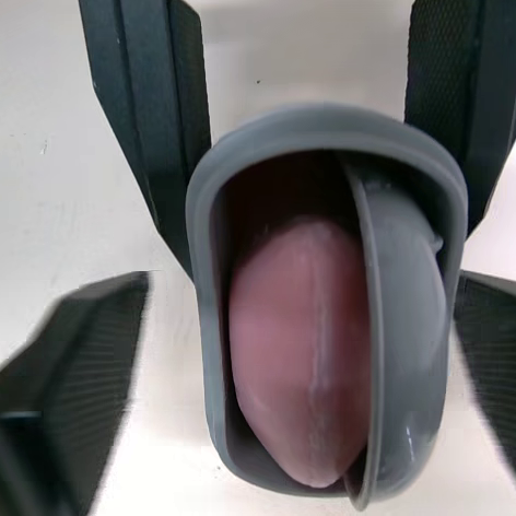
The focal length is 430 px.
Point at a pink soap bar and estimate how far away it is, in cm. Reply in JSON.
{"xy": [298, 297], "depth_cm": 5.8}
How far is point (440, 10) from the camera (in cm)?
7.2
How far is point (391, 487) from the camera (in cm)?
6.2
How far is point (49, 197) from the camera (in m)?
0.118
